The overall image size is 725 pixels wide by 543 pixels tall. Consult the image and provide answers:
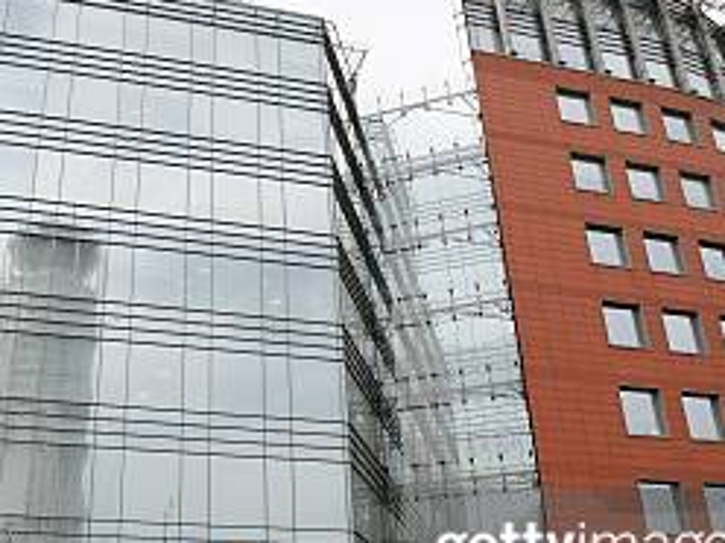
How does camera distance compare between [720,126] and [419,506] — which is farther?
[720,126]

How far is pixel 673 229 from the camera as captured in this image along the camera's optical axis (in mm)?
34134

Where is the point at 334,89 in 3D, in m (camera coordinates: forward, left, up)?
(33.88, 1.37, 7.20)

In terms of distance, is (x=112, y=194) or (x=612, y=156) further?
(x=612, y=156)

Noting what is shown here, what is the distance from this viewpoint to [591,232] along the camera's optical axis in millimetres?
33105

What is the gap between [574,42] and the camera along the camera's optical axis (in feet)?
128

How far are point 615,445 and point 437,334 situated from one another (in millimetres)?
8556

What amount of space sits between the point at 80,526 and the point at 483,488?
50.2 ft

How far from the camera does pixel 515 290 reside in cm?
3056

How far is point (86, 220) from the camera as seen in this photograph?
2435 centimetres

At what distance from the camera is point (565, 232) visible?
32.4 meters

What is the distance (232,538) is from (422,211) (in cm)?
1940

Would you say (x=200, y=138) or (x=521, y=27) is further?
(x=521, y=27)

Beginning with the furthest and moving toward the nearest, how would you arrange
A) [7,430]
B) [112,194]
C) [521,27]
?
[521,27] > [112,194] > [7,430]

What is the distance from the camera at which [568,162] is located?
34464 millimetres

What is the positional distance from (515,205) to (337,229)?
7885 mm

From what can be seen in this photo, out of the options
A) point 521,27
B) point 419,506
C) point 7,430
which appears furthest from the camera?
point 521,27

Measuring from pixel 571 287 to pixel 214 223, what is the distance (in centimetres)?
1343

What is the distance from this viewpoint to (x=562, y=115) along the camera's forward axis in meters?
35.9

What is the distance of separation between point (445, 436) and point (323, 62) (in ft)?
49.1

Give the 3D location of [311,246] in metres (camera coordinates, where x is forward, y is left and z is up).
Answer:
(27.19, 1.85, 0.75)

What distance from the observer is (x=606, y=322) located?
3078 cm

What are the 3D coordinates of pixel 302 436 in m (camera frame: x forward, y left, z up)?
(23.74, 1.87, -4.98)
